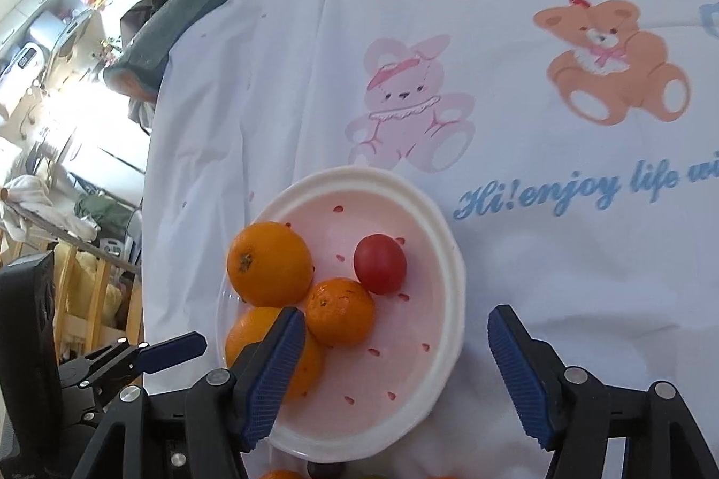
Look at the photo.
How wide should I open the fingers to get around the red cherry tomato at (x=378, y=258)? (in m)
about 0.032 meters
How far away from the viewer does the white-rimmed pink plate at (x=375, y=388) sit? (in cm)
about 18.4 centimeters
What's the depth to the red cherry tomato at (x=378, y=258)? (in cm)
about 19.4 centimeters
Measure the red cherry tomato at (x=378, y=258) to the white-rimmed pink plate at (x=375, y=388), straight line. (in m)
about 0.081 meters
